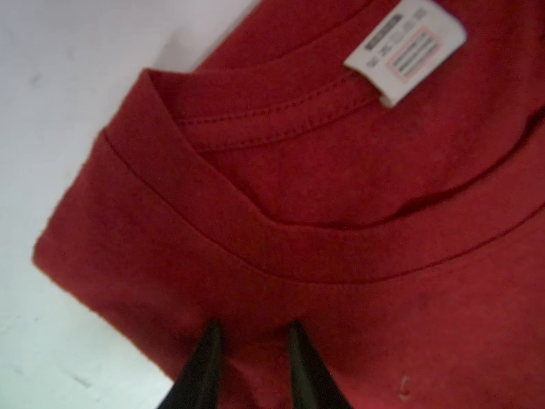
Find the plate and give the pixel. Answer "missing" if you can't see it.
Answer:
missing
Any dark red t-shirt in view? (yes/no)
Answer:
yes
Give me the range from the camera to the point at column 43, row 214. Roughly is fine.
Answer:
~9 cm
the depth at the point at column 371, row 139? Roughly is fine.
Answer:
~8 cm
